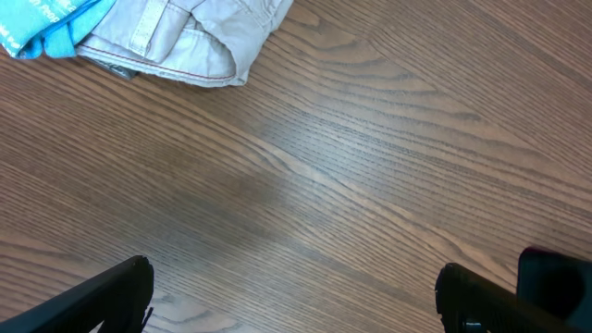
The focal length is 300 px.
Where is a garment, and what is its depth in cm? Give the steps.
Pixel: (190, 41)
Edge pixels: (81, 43), (263, 43)
Span in pixels = 263 - 81 = 182 px
Actual span: about 12.8 cm
Depth = focal length * actual span / span in pixels = 300 * 12.8 / 182 = 21.1 cm
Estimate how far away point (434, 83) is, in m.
0.292
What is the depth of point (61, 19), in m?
0.188
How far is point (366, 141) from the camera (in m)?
0.287
